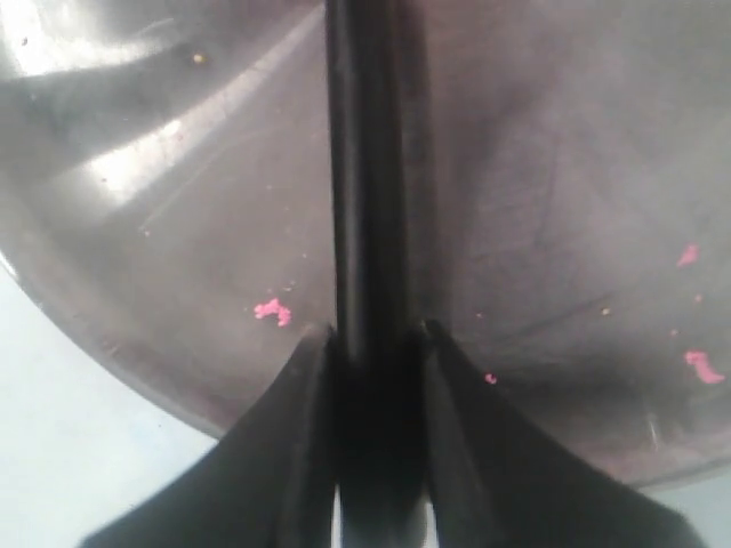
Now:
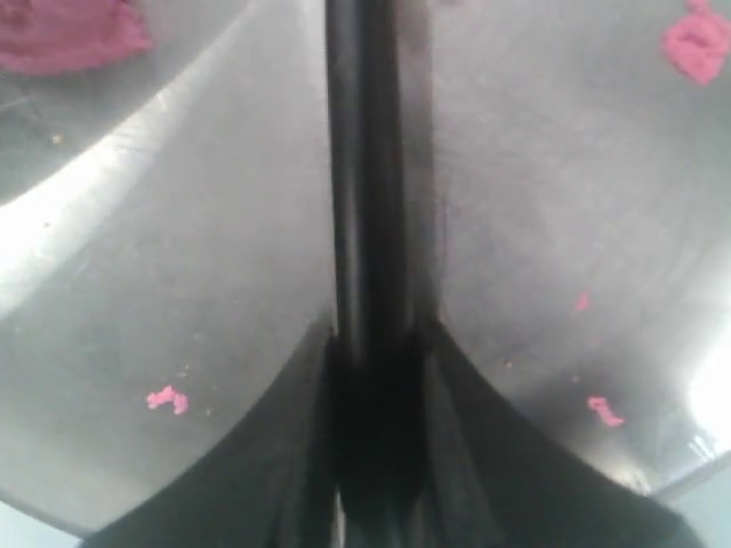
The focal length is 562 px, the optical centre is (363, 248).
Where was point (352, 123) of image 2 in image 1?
moved
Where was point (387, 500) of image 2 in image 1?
moved
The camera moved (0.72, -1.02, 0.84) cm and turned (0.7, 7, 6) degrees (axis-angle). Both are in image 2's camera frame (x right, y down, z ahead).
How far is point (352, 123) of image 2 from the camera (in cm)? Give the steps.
Match in image 1: it moved, so can't triangulate
Depth by eye ≈ 10.7 cm
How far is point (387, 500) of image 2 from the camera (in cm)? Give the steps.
Match in image 1: it moved, so can't triangulate
Depth by eye ≈ 10.6 cm
